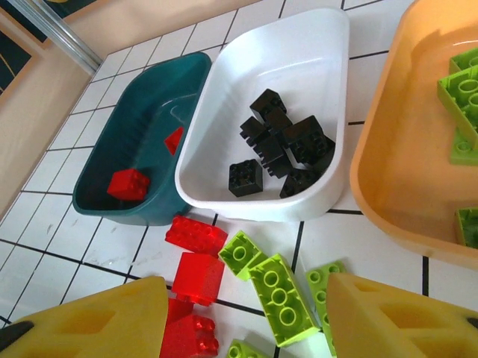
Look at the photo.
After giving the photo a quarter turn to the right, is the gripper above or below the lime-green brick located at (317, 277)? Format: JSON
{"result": "above"}
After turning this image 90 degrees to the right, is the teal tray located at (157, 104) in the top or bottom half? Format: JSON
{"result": "top"}
